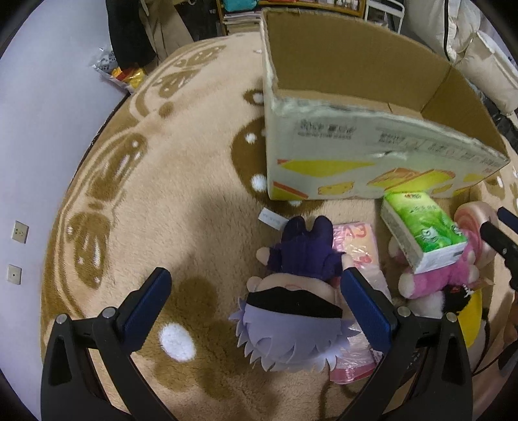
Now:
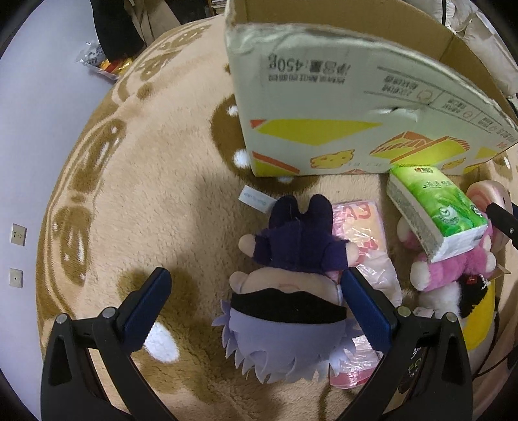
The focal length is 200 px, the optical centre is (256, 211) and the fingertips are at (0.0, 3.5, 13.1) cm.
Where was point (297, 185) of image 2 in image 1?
[304, 208]
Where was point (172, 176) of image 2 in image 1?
[194, 194]
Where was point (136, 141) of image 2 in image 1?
[160, 158]
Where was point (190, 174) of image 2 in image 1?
[212, 193]
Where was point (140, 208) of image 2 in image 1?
[162, 221]
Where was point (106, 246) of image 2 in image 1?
[126, 253]
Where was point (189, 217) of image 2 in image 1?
[210, 232]
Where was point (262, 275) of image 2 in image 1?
[273, 278]
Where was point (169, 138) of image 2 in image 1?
[192, 158]
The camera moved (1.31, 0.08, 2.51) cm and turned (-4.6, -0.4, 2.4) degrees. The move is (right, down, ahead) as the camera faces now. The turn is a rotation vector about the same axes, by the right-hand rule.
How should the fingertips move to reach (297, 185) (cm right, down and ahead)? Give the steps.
Same point in image 1: (304, 208)
Lens distortion: small
Corrected for the turn = (304, 208) rotated by (4.6, 0.4, -2.4) degrees = (305, 190)
Disparity in x = 305 - 297 = 8 px, too small to triangulate
Depth by eye ≈ 14.5 cm
Right of the camera = (x - centre x) · depth / focal length = (297 - 256) · 14.5 / 200 = 3.0 cm
Down from the camera = (y - centre y) · depth / focal length = (185 - 211) · 14.5 / 200 = -1.9 cm
From the fingertips = (right, down, depth) - fingertips = (3.0, -1.9, 14.5) - (0.0, 3.5, 13.1) = (3.0, -5.4, 1.4) cm
Between the fingers? no
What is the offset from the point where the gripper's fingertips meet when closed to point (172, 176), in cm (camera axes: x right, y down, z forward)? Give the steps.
Same point in image 1: (194, 194)
Lens distortion: too large to triangulate
Depth by eye ≈ 15.5 cm
Right of the camera ≈ -7.0 cm
Down from the camera ≈ -2.9 cm
From the fingertips = (right, down, depth) - fingertips = (-7.0, -2.9, 15.5) - (0.0, 3.5, 13.1) = (-7.0, -6.4, 2.4) cm
Between the fingers? no
